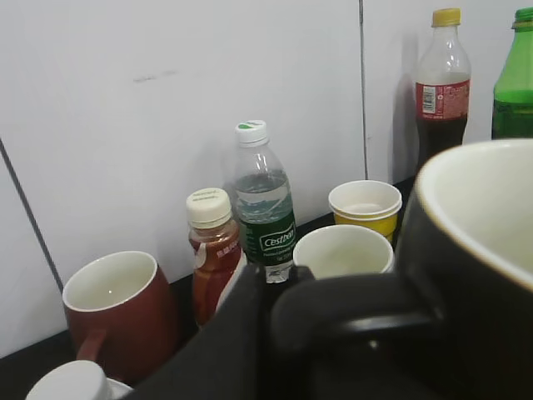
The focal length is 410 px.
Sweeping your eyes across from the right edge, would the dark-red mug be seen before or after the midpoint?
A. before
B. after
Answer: B
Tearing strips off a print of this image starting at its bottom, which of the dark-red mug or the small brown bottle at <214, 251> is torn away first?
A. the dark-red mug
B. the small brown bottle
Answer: A
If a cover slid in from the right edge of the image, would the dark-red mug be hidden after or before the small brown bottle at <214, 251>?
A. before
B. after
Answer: B
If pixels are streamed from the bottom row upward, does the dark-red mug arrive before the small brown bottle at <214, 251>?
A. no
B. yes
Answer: B
